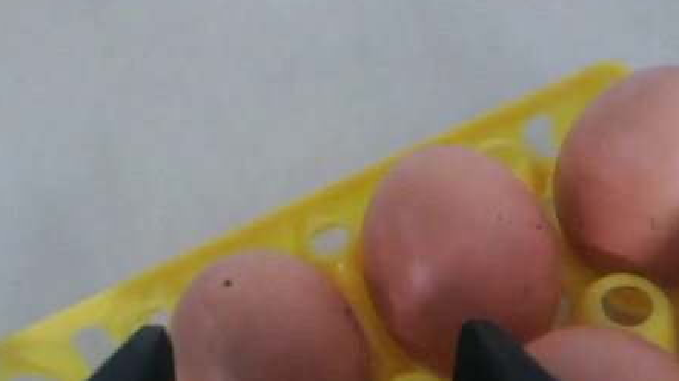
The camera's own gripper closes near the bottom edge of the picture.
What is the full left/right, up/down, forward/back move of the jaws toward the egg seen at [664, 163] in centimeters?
7.1 cm right, 2.1 cm up and 4.1 cm forward.
